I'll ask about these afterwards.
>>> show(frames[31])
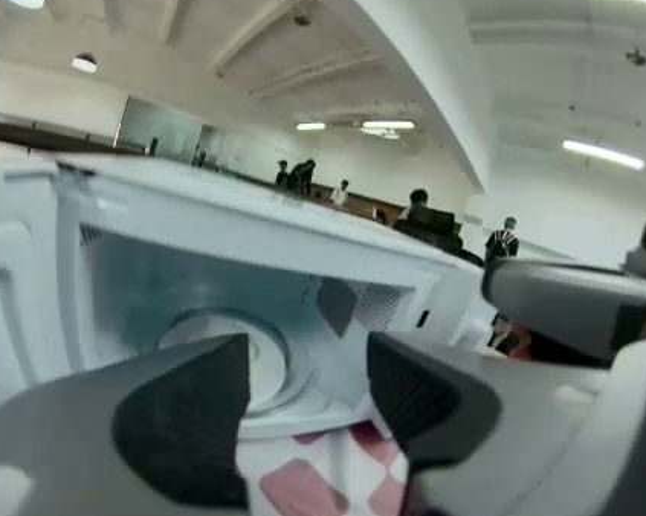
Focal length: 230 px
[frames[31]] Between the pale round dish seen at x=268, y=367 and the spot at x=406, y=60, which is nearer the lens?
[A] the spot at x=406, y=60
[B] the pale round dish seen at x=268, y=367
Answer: B
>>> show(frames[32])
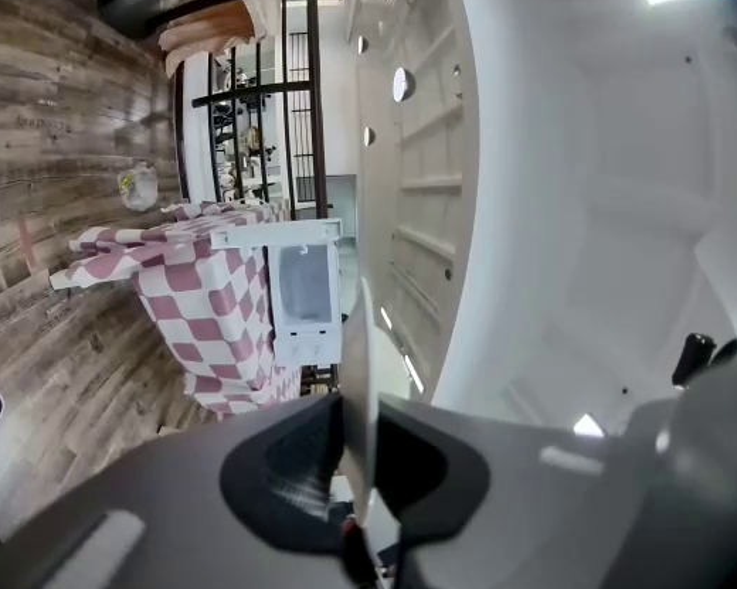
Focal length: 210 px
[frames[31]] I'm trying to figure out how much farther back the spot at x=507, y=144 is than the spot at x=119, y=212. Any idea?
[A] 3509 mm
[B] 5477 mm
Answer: A
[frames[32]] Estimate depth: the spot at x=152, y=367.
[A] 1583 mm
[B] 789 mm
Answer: B
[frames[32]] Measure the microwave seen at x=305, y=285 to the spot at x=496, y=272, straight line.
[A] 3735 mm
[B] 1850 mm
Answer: B
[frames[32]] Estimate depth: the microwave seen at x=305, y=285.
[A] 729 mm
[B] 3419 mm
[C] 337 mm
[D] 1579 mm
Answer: A
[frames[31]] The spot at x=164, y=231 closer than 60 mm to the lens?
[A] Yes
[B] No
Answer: B
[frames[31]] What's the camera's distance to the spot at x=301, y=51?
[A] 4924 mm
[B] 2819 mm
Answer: B
